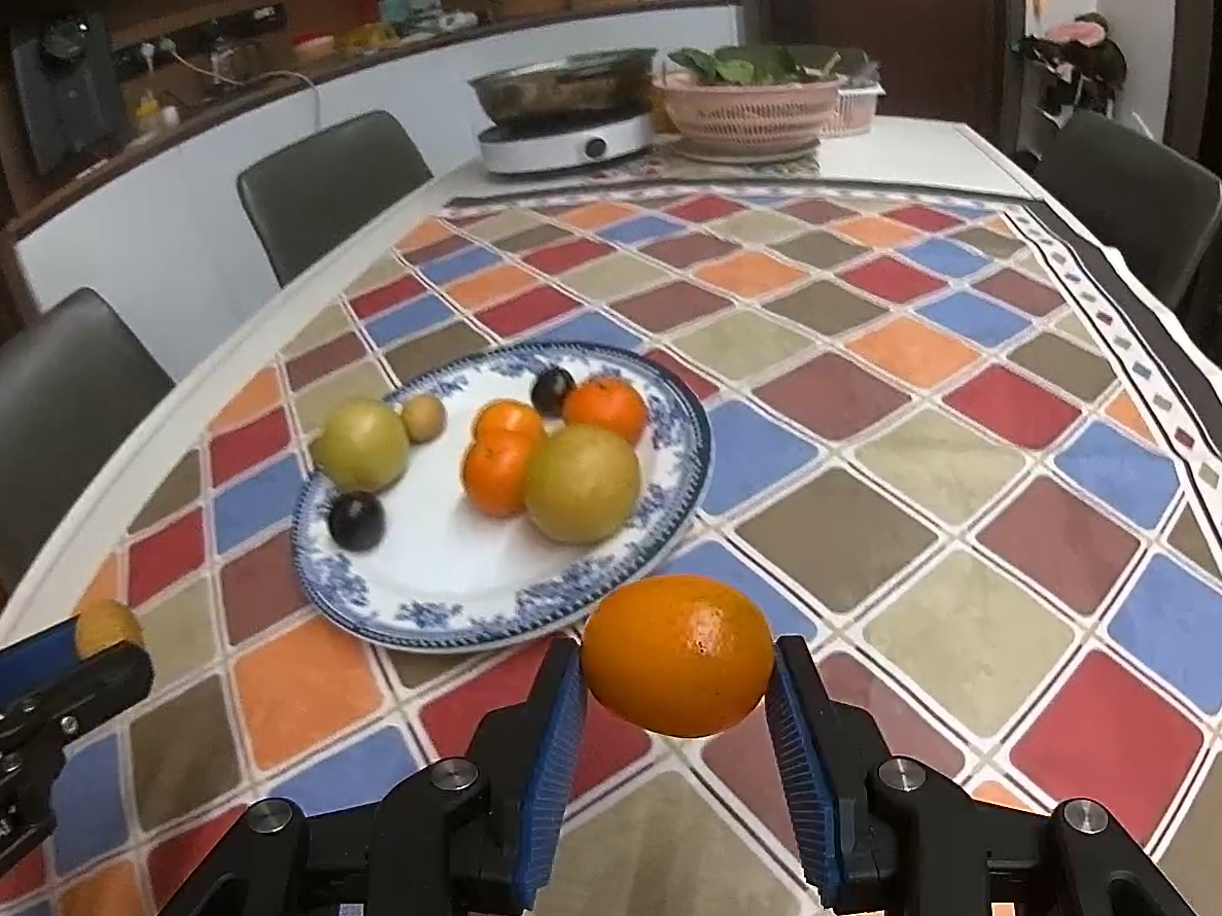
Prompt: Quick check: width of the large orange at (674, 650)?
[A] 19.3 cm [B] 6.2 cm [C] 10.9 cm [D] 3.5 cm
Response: D

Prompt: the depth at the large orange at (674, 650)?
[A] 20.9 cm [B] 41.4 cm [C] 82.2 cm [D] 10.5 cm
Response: D

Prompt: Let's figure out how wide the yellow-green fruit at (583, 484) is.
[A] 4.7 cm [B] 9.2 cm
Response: A

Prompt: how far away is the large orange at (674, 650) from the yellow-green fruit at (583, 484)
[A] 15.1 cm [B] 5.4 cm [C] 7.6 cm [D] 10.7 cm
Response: A

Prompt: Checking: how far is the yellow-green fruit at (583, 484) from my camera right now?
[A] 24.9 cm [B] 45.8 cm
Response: A

